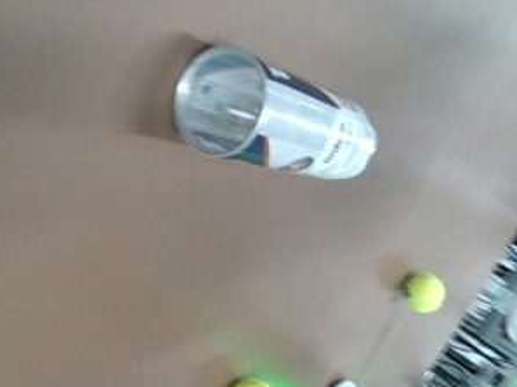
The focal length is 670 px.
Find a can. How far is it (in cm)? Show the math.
Location: (242, 110)
Edges: (254, 164), (294, 77)
Span in the image = √((294 - 254)² + (164 - 77)²) = 96 px
True span ≈ 6.7 cm
Distance from the camera = focal length · true span / span in the image = 670 · 6.7 / 96 = 46.8 cm
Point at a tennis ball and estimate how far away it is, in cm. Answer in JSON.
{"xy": [424, 288], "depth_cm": 115.5}
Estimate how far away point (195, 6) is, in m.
0.450
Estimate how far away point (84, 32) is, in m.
0.395
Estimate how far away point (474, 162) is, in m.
1.078
